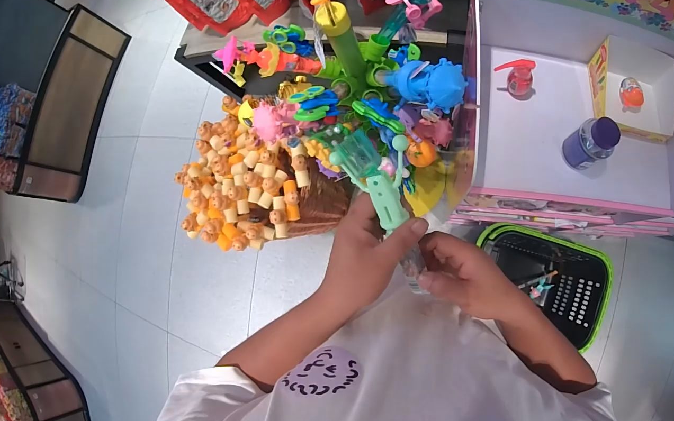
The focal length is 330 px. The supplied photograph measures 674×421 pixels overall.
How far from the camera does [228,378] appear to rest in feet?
1.08

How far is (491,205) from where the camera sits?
72.0cm

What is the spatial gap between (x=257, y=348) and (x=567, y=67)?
0.68 metres

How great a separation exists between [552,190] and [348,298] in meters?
0.39

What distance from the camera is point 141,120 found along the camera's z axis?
1886 millimetres

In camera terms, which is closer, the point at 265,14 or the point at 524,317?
the point at 524,317

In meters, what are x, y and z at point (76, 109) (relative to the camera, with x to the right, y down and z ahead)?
(-1.935, -0.749, 1.738)

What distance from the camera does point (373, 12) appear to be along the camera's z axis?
0.63 metres

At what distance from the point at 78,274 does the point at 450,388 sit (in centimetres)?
276.3

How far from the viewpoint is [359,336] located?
31.7 centimetres

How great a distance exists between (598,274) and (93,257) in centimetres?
282.8

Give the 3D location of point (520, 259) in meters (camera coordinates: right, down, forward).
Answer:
(0.776, 0.206, 1.217)

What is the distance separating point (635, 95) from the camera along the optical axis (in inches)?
14.85

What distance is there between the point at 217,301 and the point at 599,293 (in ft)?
5.65

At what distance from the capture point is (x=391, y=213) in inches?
11.56

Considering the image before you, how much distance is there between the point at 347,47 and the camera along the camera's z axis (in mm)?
434

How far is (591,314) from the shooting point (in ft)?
2.65

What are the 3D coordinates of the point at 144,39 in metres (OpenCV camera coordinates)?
(-1.616, -1.398, 2.067)

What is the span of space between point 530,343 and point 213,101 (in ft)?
6.17
